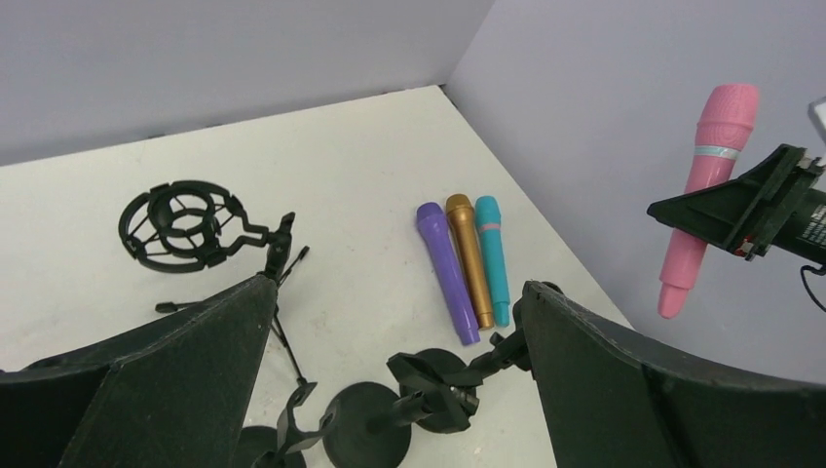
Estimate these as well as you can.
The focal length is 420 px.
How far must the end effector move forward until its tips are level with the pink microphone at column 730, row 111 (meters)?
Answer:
about 0.265 m
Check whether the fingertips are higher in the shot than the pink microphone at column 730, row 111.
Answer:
no
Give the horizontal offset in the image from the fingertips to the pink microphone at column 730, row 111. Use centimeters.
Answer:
right: 30.4 cm
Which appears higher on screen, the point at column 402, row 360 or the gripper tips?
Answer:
the gripper tips
